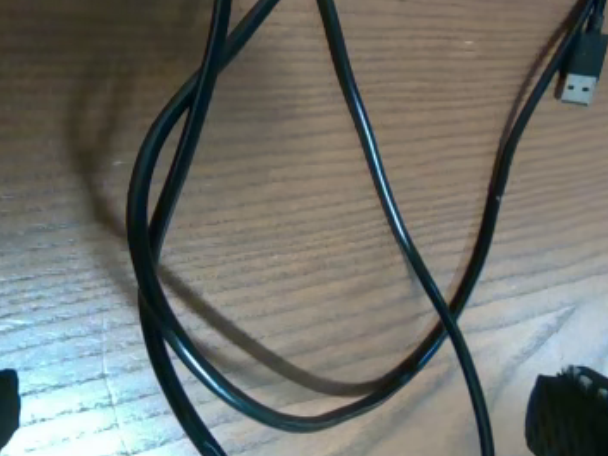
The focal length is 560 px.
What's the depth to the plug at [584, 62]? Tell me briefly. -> Depth: 24.9 centimeters.
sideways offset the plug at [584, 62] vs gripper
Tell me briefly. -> Just about 13.8 centimeters to the right.
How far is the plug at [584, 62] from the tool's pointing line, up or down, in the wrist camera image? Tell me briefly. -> About 1.8 centimeters up.
